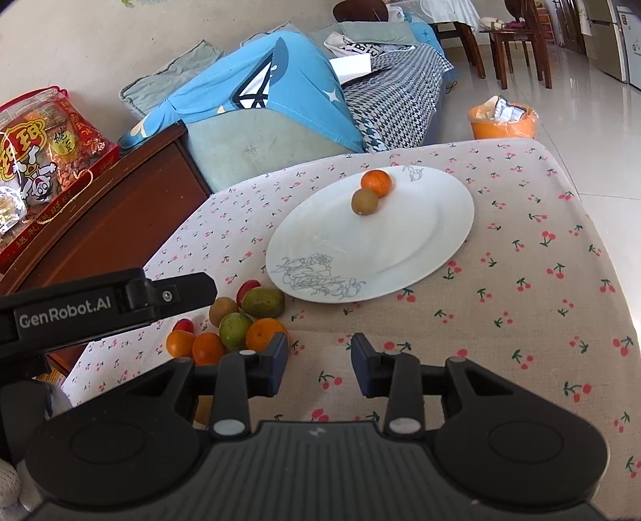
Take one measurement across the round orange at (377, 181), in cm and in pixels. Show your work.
Physical size ≈ 3.2 cm
Opposite edges: (364, 174), (390, 189)
Apparent size = √((390 - 364)² + (189 - 174)²) = 30 px
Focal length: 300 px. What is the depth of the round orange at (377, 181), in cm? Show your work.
Depth = focal length · physical size / apparent size = 300 · 3.2 / 30 = 32.0 cm
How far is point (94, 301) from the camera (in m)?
0.078
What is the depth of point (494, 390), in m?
0.067
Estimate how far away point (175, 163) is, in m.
0.499
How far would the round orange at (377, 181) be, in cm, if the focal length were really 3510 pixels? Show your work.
Depth = focal length · physical size / apparent size = 3510 · 3.2 / 30 = 374.4 cm
